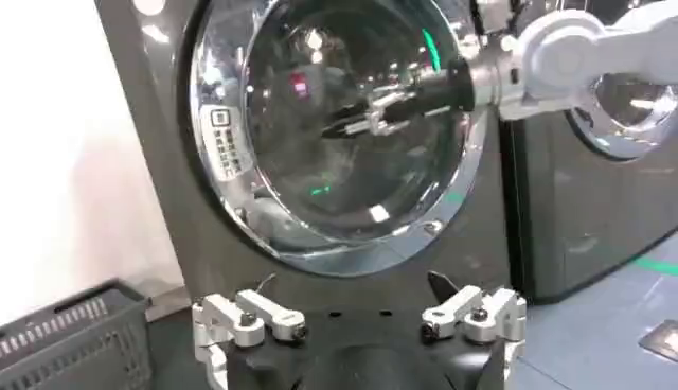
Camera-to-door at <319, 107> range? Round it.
approx. 57 cm
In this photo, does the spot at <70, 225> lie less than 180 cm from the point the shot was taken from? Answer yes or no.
yes
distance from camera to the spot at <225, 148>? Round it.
approx. 47 cm
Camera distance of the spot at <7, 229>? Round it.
approx. 99 cm
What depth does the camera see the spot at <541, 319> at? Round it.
approx. 82 cm
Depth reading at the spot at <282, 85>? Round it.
approx. 53 cm
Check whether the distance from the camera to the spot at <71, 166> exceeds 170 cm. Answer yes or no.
no
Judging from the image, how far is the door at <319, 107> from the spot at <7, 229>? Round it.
approx. 103 cm
